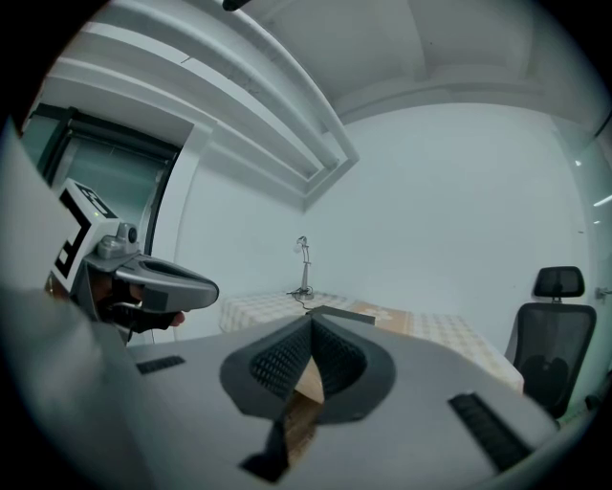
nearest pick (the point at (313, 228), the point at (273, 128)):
The point at (273, 128)
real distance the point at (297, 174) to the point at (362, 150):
62.6 centimetres
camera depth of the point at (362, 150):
106.5 centimetres
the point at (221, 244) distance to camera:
75.6 centimetres
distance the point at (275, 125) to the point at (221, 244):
98.9 centimetres
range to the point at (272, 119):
90.5 centimetres
